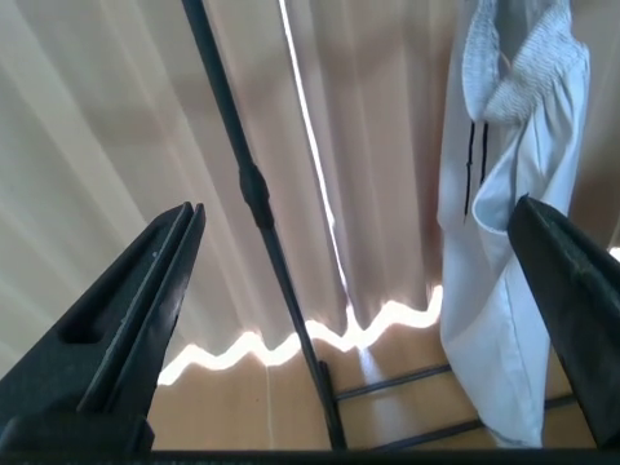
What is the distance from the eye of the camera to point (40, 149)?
0.807 m

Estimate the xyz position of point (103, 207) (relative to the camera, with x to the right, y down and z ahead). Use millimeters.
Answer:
(-446, -54, 919)

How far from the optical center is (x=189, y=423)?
1.380 meters

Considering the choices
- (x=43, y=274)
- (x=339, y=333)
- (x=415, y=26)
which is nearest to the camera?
(x=415, y=26)

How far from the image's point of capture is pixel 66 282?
1064mm

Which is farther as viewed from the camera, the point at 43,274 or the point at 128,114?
the point at 43,274

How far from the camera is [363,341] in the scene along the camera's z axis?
4.470ft

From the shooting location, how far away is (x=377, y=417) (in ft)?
3.928

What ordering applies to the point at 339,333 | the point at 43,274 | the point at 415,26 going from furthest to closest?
1. the point at 339,333
2. the point at 43,274
3. the point at 415,26

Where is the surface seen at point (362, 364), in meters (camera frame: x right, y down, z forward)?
(0.162, 0.415, 1.308)

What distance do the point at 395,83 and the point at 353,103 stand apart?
89 mm

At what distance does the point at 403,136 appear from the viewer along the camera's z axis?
0.880m

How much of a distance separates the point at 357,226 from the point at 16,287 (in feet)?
2.820

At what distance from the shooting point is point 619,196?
1044mm

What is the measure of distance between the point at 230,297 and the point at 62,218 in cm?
46.2

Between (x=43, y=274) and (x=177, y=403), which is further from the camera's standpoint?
(x=177, y=403)

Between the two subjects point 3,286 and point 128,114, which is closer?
point 128,114

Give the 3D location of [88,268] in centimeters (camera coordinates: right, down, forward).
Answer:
(-54.2, 8.7, 103.9)

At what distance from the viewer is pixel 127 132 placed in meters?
0.805

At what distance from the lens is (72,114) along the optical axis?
767 mm

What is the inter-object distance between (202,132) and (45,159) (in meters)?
0.307

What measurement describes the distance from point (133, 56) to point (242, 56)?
0.179m

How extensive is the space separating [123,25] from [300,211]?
0.508 m
